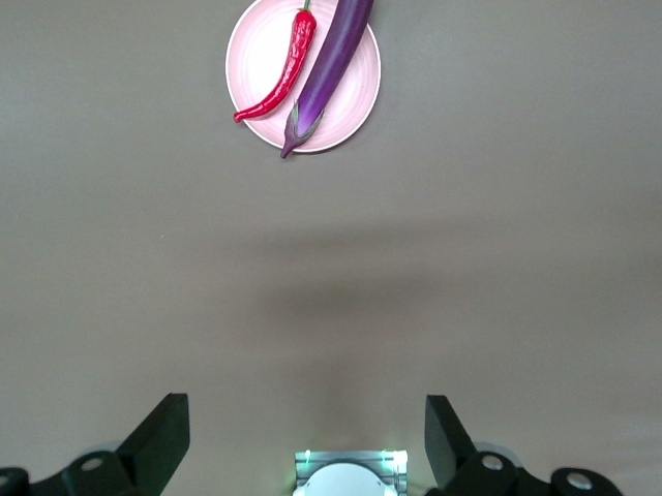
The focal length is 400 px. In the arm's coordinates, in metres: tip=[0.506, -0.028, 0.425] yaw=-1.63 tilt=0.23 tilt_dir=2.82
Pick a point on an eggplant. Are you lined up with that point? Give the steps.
Eggplant: at (343, 36)
Where the gripper would land: (343, 206)
Gap right in the picture ~ 0.005 m
Gap up in the picture ~ 0.209 m
Picture right, in the arm's axes = (cos(yaw), sin(yaw)) = (cos(-1.63), sin(-1.63)) = (-0.059, -0.998)
Picture up, in the arm's axes = (-sin(yaw), cos(yaw)) = (0.998, -0.059)
Move = gap right * picture right + gap up * picture up = 0.005 * (-0.059, -0.998) + 0.209 * (0.998, -0.059) = (0.208, -0.017) m
Goal = tip + move = (0.506, -0.028) + (0.208, -0.017) = (0.714, -0.045) m
Length of the move = sqrt(0.208**2 + (-0.017)**2) = 0.209 m
Lined up (within 0.02 m)? 0.209 >= 0.02, so no
